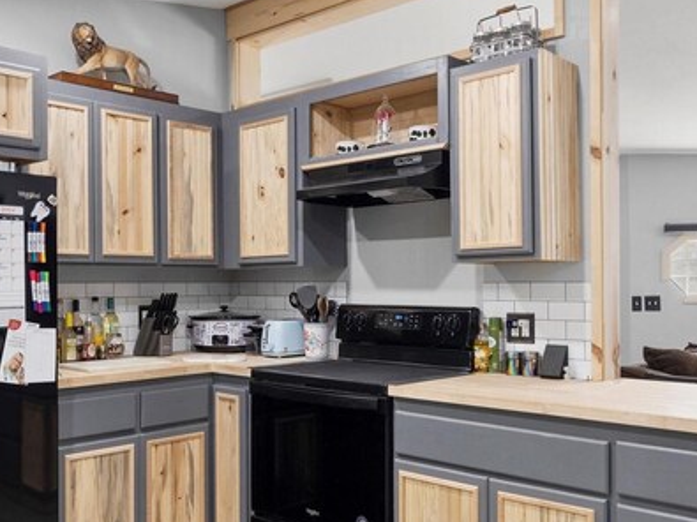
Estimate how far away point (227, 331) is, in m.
3.70
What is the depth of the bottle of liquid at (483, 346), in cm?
297.9
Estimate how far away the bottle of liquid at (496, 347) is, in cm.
299.0
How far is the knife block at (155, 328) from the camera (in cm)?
363.7
